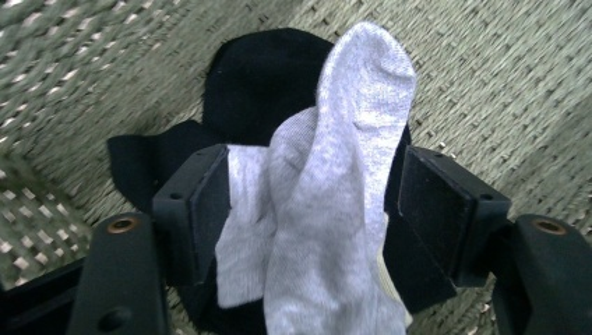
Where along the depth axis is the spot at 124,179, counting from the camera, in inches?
6 inches.
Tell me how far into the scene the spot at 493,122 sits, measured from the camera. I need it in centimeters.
19 centimeters.
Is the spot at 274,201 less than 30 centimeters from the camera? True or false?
True.
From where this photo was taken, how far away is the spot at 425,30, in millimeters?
187 millimeters.
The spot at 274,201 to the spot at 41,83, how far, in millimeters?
126 millimeters.
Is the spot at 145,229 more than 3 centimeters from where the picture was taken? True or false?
True.
